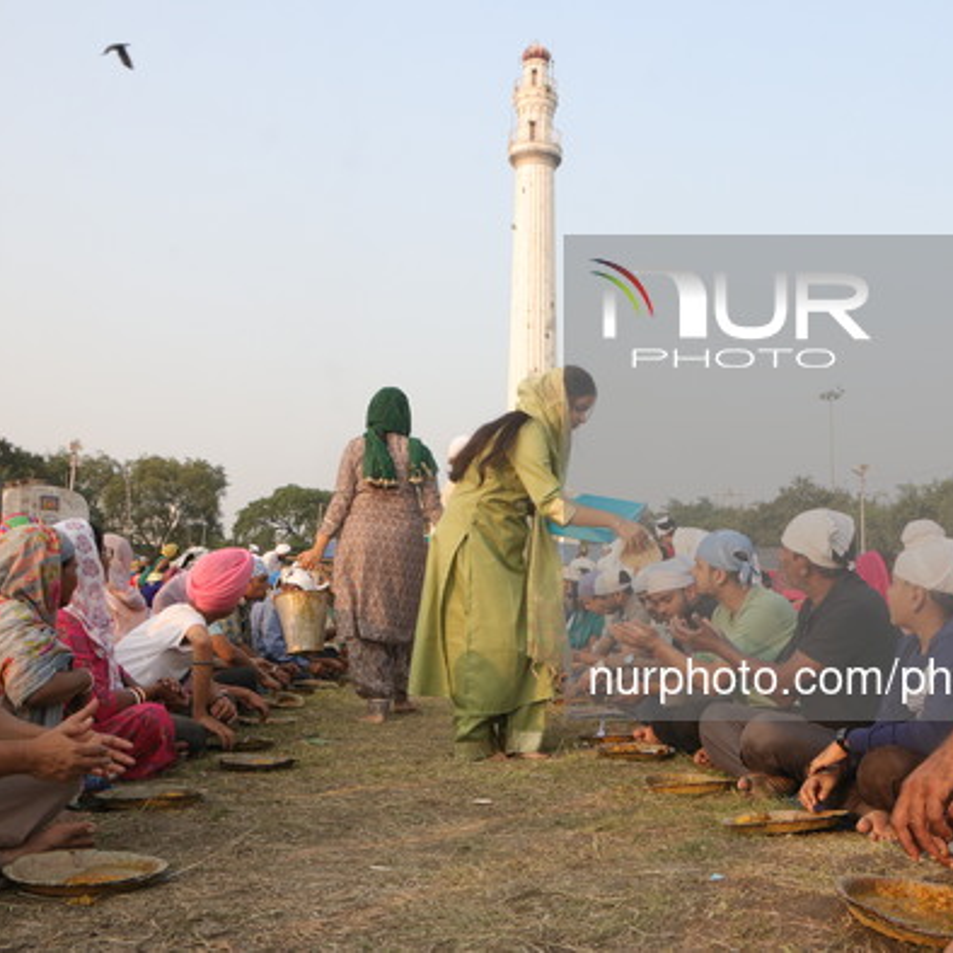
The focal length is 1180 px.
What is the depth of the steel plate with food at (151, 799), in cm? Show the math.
Edge pixels: (88, 799), (202, 794)
True size ~ 39.7 cm
Apparent size = sqrt((202 - 88)**2 + (799 - 794)**2) = 114 px
Depth = focal length * true size / apparent size = 1180 * 39.7 / 114 = 410.9 cm
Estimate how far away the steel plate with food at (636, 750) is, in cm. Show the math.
Edge pixels: (596, 750), (674, 753)
True size ~ 34.9 cm
Apparent size = sqrt((674 - 596)**2 + (753 - 750)**2) = 78 px
Depth = focal length * true size / apparent size = 1180 * 34.9 / 78 = 528.0 cm
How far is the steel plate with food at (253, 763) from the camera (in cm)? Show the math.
Edge pixels: (218, 762), (297, 762)
True size ~ 33.2 cm
Apparent size = 297 - 218 = 79 px
Depth = focal length * true size / apparent size = 1180 * 33.2 / 79 = 495.9 cm
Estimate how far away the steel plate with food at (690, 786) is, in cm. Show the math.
Edge pixels: (646, 783), (735, 786)
True size ~ 32.6 cm
Apparent size = sqrt((735 - 646)**2 + (786 - 783)**2) = 89 px
Depth = focal length * true size / apparent size = 1180 * 32.6 / 89 = 432.2 cm
